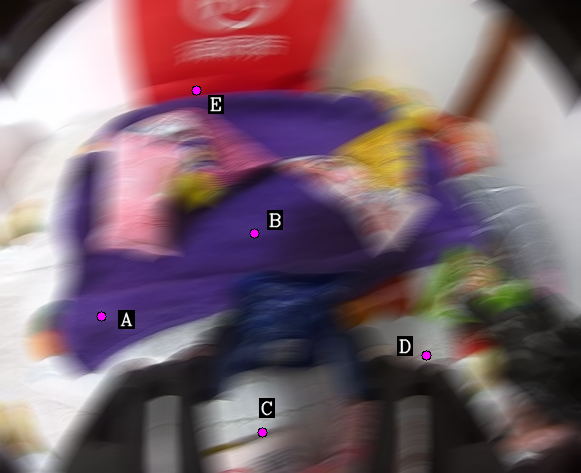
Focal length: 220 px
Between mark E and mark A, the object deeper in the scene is mark E.
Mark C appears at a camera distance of 3.9 in.
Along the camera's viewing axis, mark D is 5.2 in out.
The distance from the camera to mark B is 6.0 in.
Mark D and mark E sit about 13.6 in from each other.
